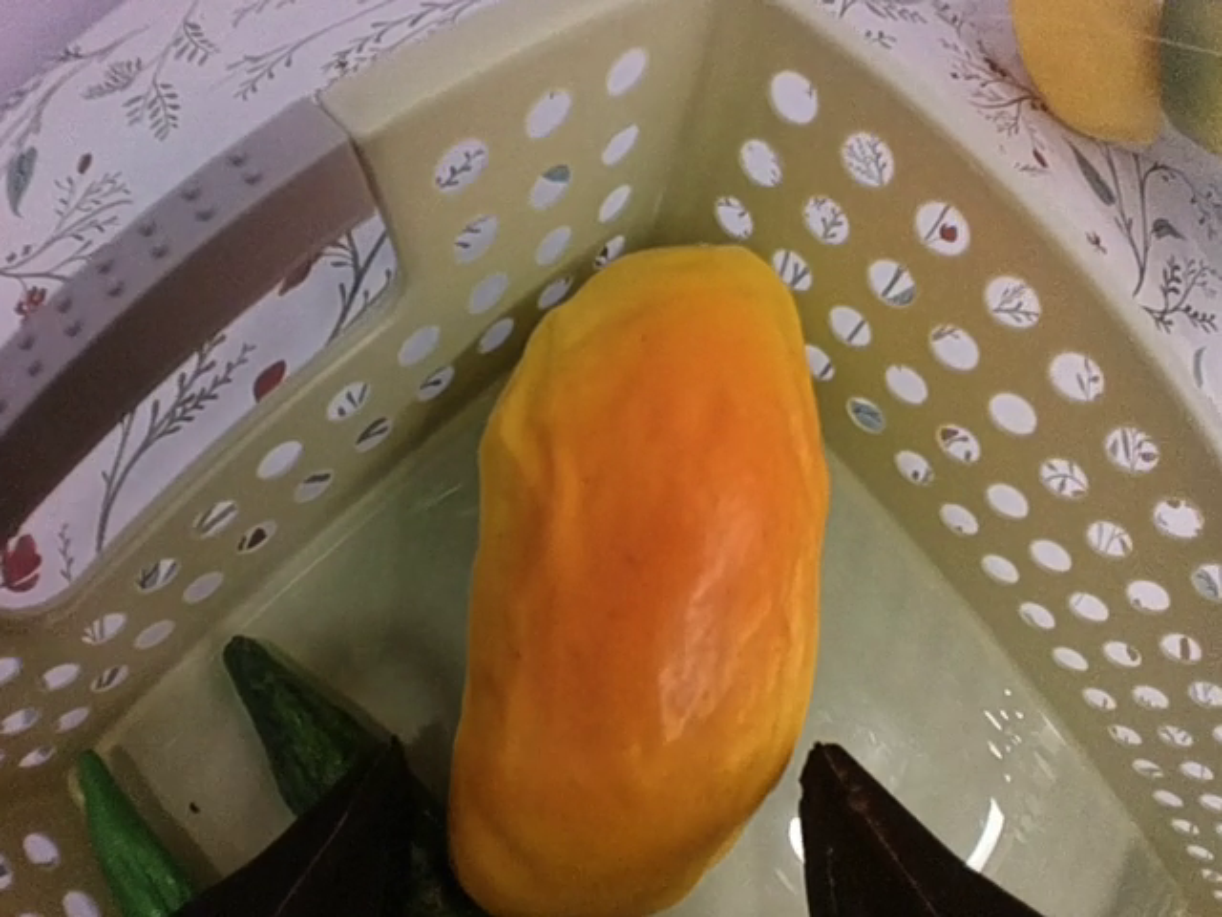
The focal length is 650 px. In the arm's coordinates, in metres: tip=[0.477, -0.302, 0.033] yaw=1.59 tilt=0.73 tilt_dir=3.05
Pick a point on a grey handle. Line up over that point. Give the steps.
Grey handle: pixel (201, 256)
Where the gripper would land: (607, 779)
Gap right in the picture ≈ -0.048 m
Gap up in the picture ≈ 0.059 m
Picture right, in the arm's axes = (cos(yaw), sin(yaw)) = (cos(1.59), sin(1.59)) = (-0.019, 1.000)
Picture up, in the arm's axes = (-sin(yaw), cos(yaw)) = (-1.000, -0.019)
Move = gap right · picture right + gap up · picture up = -0.048 · (-0.019, 1.000) + 0.059 · (-1.000, -0.019) = (-0.058, -0.049) m
Goal = tip + move = (0.477, -0.302) + (-0.058, -0.049) = (0.419, -0.351) m
Distance to move = √((-0.058)² + (-0.049)²) = 0.076 m
Already lined up (within 0.02 m)? 0.076 ≥ 0.02, so no
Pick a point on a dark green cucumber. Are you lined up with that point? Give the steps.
Dark green cucumber: pixel (149, 887)
Where the gripper would land: (607, 779)
Gap right in the picture ≈ -0.088 m
Gap up in the picture ≈ -0.034 m
Picture right, in the arm's axes = (cos(yaw), sin(yaw)) = (cos(1.59), sin(1.59)) = (-0.019, 1.000)
Picture up, in the arm's axes = (-sin(yaw), cos(yaw)) = (-1.000, -0.019)
Move = gap right · picture right + gap up · picture up = -0.088 · (-0.019, 1.000) + (-0.034) · (-1.000, -0.019) = (0.036, -0.087) m
Goal = tip + move = (0.477, -0.302) + (0.036, -0.087) = (0.513, -0.389) m
Distance to move = √(0.036² + (-0.087)²) = 0.094 m
Lined up (within 0.02 m)? 0.094 ≥ 0.02, so no
